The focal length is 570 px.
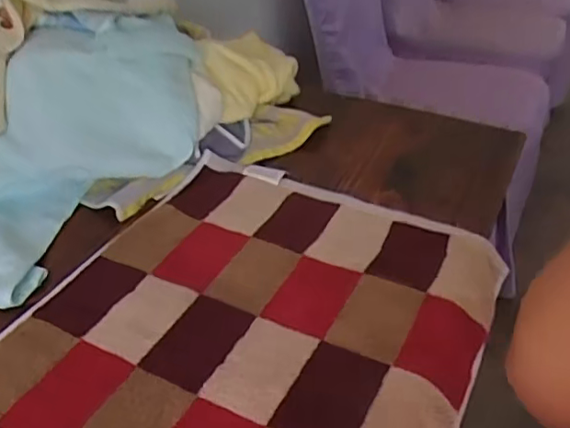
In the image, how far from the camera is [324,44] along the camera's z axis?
143.2cm

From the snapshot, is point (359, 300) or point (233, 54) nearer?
point (359, 300)

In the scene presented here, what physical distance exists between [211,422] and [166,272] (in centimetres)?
15.6

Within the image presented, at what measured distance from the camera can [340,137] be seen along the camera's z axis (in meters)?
0.70

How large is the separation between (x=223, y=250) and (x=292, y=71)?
0.32m

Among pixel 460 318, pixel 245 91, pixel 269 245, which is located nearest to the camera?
pixel 460 318

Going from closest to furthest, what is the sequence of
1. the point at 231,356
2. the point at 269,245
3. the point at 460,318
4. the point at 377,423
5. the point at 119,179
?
the point at 377,423, the point at 231,356, the point at 460,318, the point at 269,245, the point at 119,179

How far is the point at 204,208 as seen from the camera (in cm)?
57.4

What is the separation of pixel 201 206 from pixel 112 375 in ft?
0.69

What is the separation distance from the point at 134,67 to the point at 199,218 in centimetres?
16.8

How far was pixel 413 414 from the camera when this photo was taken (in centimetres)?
38.3

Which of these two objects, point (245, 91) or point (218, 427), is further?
point (245, 91)

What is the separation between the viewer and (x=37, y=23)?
0.64m

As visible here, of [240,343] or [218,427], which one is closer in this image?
[218,427]

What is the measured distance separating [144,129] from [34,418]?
0.31 metres

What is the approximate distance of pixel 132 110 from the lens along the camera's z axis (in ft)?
1.91

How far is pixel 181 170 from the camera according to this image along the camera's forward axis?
61.9cm

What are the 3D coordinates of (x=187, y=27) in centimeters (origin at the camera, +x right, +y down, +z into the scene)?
(-13.3, -25.3, 77.9)

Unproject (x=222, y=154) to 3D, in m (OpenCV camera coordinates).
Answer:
(-0.070, -0.068, 0.647)

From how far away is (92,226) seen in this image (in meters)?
0.57

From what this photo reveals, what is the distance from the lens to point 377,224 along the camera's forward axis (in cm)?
55.4

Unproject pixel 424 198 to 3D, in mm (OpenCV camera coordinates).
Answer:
(147, -16, 619)

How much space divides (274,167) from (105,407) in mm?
333
